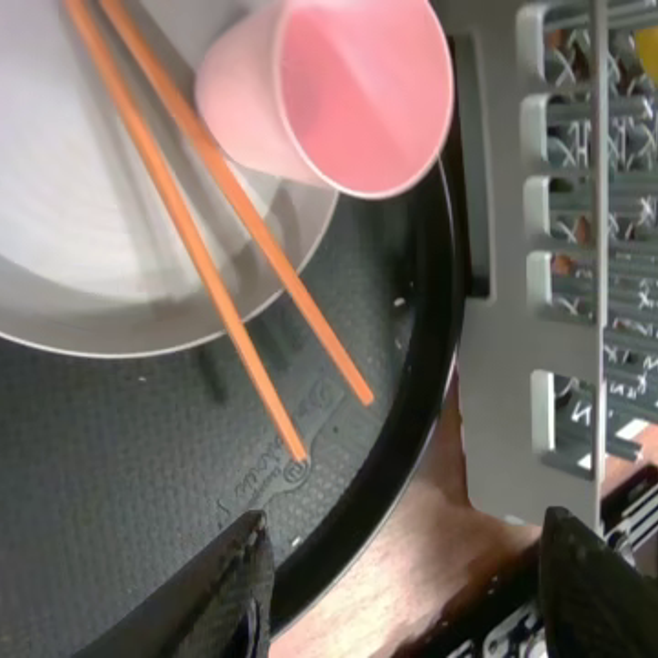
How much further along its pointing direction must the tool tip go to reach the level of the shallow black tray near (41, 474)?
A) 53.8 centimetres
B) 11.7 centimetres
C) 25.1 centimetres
B)
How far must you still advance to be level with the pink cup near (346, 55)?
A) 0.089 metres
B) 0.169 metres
B)
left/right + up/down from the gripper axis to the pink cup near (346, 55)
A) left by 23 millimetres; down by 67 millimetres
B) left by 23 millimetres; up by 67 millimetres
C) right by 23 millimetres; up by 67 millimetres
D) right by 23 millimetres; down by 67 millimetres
B)
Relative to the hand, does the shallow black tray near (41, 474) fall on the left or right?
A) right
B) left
B)
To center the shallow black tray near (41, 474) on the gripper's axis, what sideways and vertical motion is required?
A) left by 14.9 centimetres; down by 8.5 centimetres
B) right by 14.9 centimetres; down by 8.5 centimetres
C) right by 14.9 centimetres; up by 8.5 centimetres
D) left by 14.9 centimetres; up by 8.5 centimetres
A)
